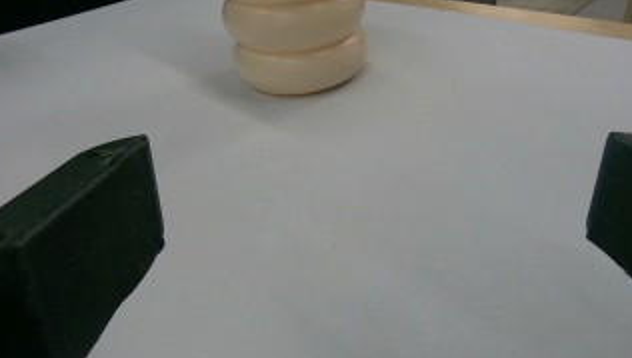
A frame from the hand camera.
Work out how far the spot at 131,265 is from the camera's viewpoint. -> Roughly 3.3 in
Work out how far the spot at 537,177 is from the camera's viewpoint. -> Roughly 8.3 in
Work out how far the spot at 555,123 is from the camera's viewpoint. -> Roughly 9.7 in
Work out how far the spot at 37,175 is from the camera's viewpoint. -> Roughly 10.5 in
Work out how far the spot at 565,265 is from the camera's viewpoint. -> Roughly 6.6 in
